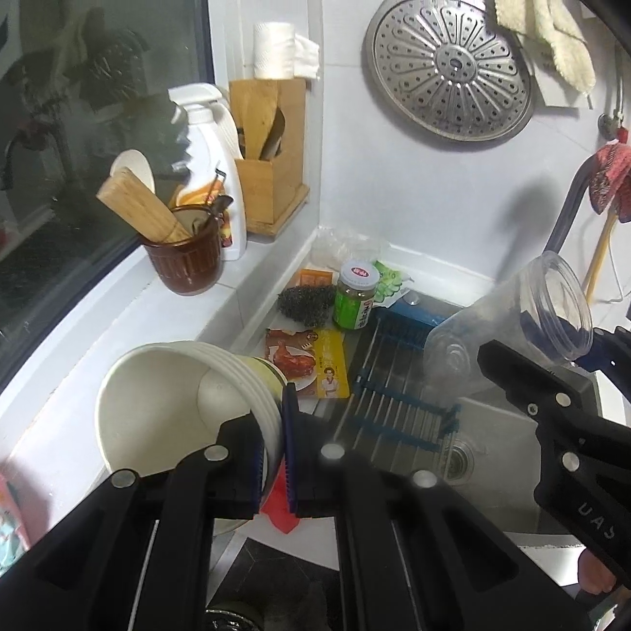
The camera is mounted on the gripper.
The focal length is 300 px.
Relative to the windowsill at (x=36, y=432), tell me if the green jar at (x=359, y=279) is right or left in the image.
right
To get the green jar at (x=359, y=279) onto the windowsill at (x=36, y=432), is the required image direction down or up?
down
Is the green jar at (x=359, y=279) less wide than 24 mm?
no
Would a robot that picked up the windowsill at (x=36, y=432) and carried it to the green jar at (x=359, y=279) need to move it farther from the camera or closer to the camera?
farther
